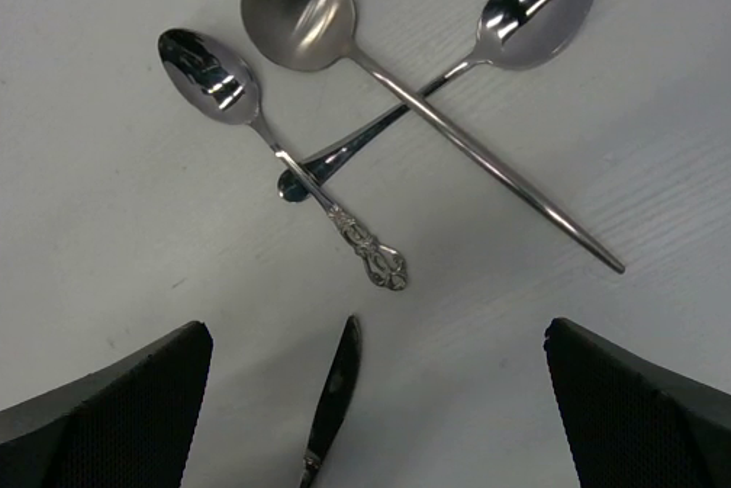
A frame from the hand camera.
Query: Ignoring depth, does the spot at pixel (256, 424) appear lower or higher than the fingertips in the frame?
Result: In the frame, the spot at pixel (256, 424) appears lower than the fingertips.
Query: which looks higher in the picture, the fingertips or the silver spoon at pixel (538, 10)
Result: In the picture, the silver spoon at pixel (538, 10) appears higher than the fingertips.
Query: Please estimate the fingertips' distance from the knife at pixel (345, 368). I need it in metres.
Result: roughly 0.160 m
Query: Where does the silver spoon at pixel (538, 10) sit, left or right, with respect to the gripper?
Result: Should be right.
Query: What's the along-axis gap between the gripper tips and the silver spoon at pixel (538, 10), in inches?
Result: The silver spoon at pixel (538, 10) is 5.4 in ahead.
